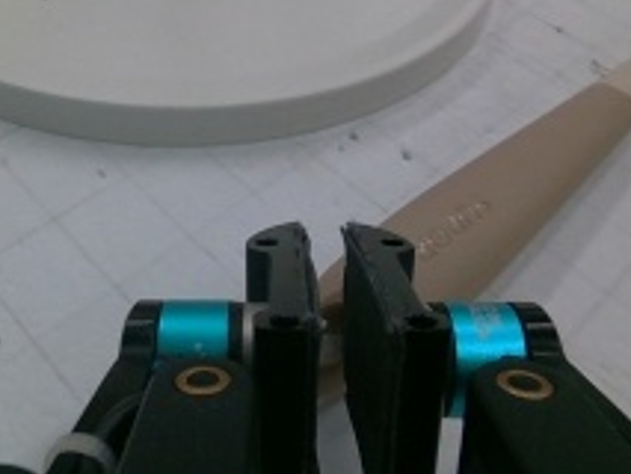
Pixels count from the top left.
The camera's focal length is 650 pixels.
> distance camera the point at (324, 472)
Answer in millimeters. Roughly is fine. Tell me briefly.
From where the picture was taken, the point at (324, 472) is about 103 mm away.
> distance camera the point at (460, 294)
Answer in millimeters. Roughly is fine. Tell me briefly.
From where the picture was taken, the point at (460, 294) is about 122 mm away.
> distance camera the point at (398, 57)
Answer in millimeters. Roughly is fine. Tell me briefly.
From where the picture was taken, the point at (398, 57) is about 174 mm away.
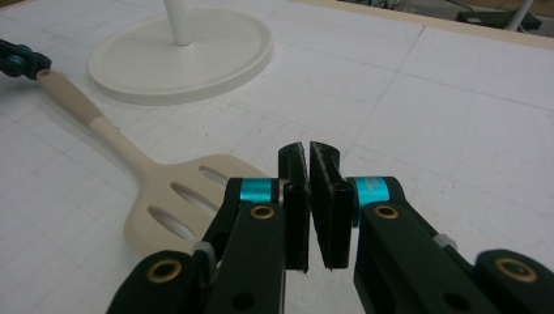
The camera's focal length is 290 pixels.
> distance camera the point at (231, 59)
Answer in millimeters. Roughly is fine. Tell me briefly.
From where the picture was taken, the point at (231, 59) is about 300 mm away.
> distance camera the point at (527, 18)
Answer in millimeters. Roughly is fine. Tell me briefly.
From where the picture was taken, the point at (527, 18) is about 1737 mm away.
> distance camera the point at (203, 278)
Answer in millimeters. Roughly is fine. Tell me briefly.
From where the picture was taken, the point at (203, 278) is about 59 mm away.
